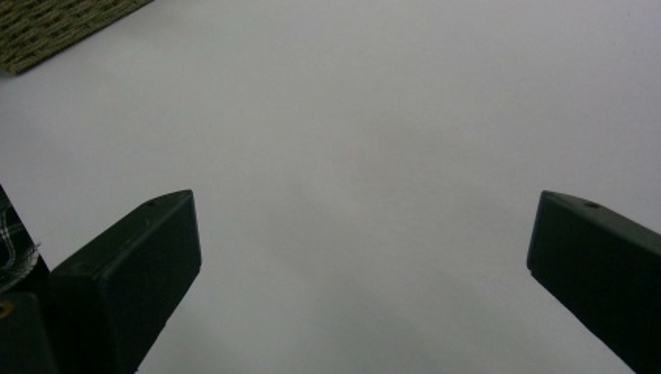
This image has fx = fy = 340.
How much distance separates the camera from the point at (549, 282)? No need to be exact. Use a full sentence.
The point at (549, 282) sits 9 cm from the camera.
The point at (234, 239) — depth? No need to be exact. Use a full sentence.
The camera sees the point at (234, 239) at a depth of 21 cm.
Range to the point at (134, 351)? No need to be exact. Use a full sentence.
Looking through the camera, the point at (134, 351) is about 6 cm away.
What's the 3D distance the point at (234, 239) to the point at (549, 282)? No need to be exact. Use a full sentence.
The point at (549, 282) lies at a distance from the point at (234, 239) of about 17 cm.
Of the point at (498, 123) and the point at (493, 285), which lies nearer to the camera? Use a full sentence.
In this photo, of the point at (498, 123) and the point at (493, 285), the one closer to the camera is the point at (493, 285).
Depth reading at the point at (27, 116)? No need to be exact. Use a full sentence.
By my estimate, the point at (27, 116) is 30 cm from the camera.
